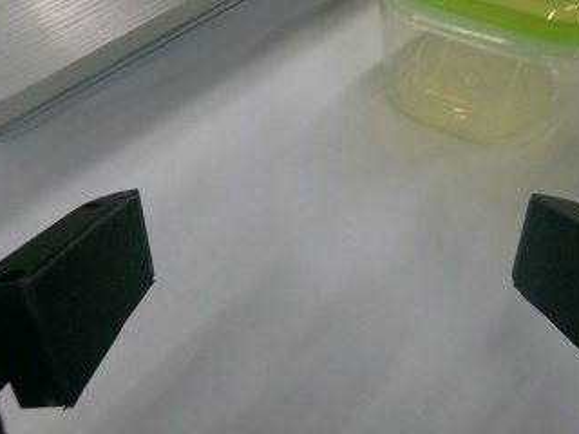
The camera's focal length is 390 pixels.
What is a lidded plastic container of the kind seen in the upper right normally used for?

Storing food or small items

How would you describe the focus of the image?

The image is somewhat soft and slightly blurred.

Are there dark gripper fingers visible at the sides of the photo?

Yes, a dark gripper finger is visible on each side.

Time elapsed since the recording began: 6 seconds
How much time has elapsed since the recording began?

Six seconds (6 s) have elapsed since the recording began.

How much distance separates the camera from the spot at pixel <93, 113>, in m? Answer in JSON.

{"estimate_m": 0.179}

